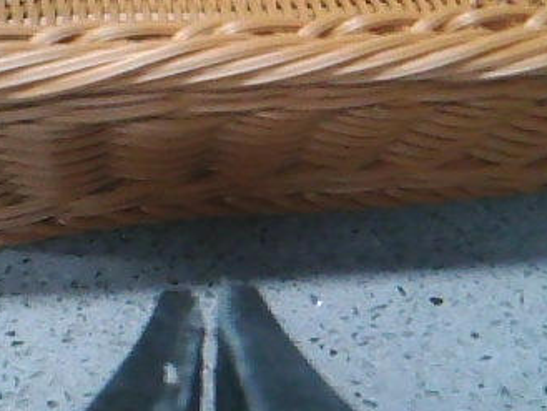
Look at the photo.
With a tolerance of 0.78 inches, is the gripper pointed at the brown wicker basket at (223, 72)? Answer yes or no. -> No
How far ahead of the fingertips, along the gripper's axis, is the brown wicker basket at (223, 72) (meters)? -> About 0.046 meters.
